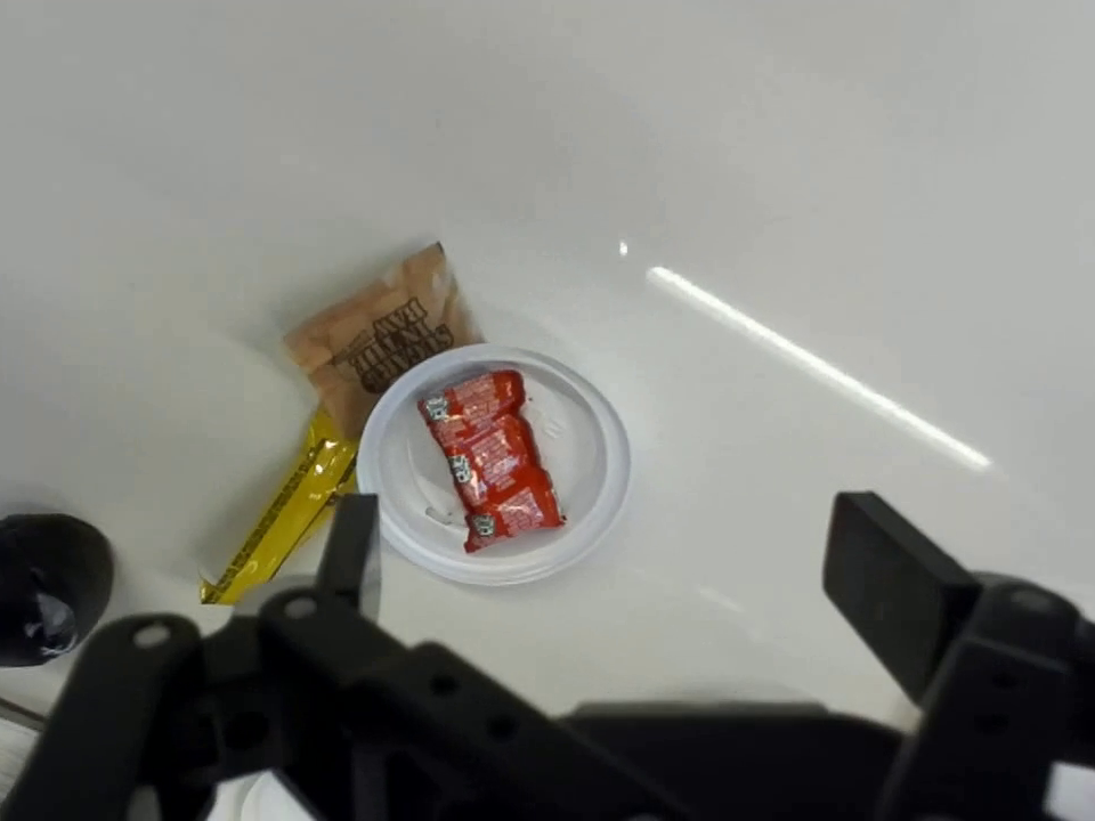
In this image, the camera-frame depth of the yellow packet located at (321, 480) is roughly 29.6 cm.
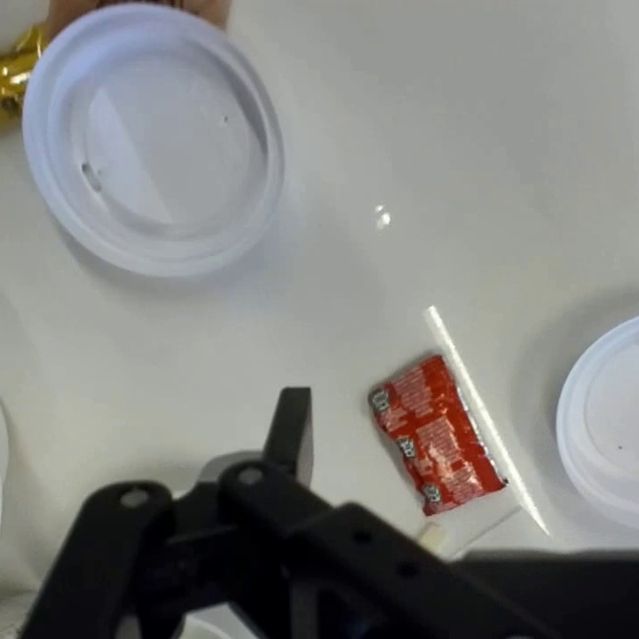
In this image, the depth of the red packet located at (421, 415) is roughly 26.2 cm.
